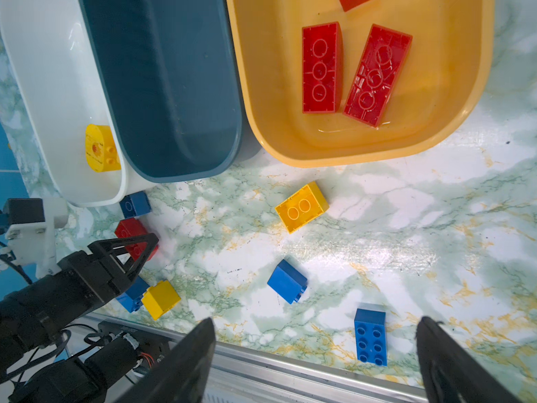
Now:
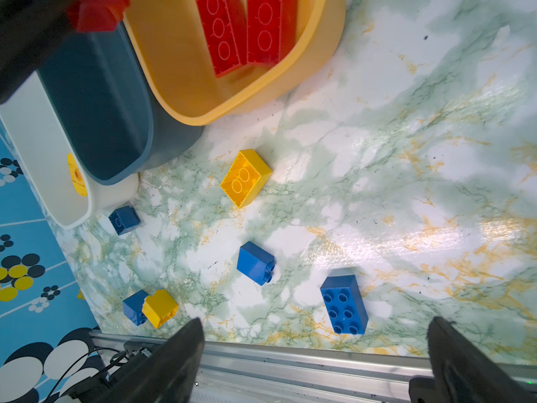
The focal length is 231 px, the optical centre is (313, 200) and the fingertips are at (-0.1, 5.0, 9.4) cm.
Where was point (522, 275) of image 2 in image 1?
[532, 343]
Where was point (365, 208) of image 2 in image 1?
[412, 260]
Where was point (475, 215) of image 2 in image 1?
[508, 290]
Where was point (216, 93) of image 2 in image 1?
[292, 123]
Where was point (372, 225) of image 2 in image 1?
[415, 277]
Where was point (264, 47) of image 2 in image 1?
[364, 105]
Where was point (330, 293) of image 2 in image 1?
[364, 327]
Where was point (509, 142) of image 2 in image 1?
out of view
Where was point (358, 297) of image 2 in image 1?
[385, 332]
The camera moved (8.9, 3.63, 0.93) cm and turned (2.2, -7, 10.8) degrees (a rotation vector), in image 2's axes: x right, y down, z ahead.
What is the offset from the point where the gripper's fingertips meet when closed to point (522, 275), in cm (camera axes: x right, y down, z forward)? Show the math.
Same point in image 1: (532, 343)
Lens distortion: small
Without the rotation = (532, 343) rotated by (-2.2, 7, -10.8) degrees = (629, 324)
Shift in x = 629 − 522 = 107 px
Pixels from centre = 629 − 313 = 316 px
Depth = (focal length × move right − pixels from centre × move ahead) ÷ shift = (231 × 8.9 − 316 × 0.93) ÷ 107 = (2055.9 − 293.88) ÷ 107 = 1762.02 ÷ 107 = 16.5 cm
Right of the camera ≈ 15.0 cm
Down from the camera ≈ 5.1 cm
Offset = (right, down, depth) − fingertips = (15.0, 5.1, 16.5) − (-0.1, 5.0, 9.4) = (15.1, 0.1, 7.1) cm
Would the fingertips close on that exact spot? no
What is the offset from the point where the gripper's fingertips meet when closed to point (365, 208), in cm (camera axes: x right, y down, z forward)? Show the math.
Same point in image 1: (412, 260)
Lens distortion: small
Without the rotation = (412, 260) rotated by (-2.2, 7, -10.8) degrees = (460, 250)
Shift in x = 460 − 365 = 95 px
Pixels from centre = 460 − 313 = 147 px
Depth = (focal length × move right − pixels from centre × move ahead) ÷ shift = (231 × 8.9 − 147 × 0.93) ÷ 95 = (2055.9 − 136.71) ÷ 95 = 1919.19 ÷ 95 = 20.2 cm
Right of the camera = (x − centre x) × depth ÷ focal length = (365 − 313) × 20.2 ÷ 231 = 4.5 cm
Down from the camera = (y − centre y) × depth ÷ focal length = (208 − 200) × 20.2 ÷ 231 = 0.7 cm
Offset = (right, down, depth) − fingertips = (4.5, 0.7, 20.2) − (-0.1, 5.0, 9.4) = (4.6, -4.3, 10.8) cm
Would the fingertips close on that exact spot? no
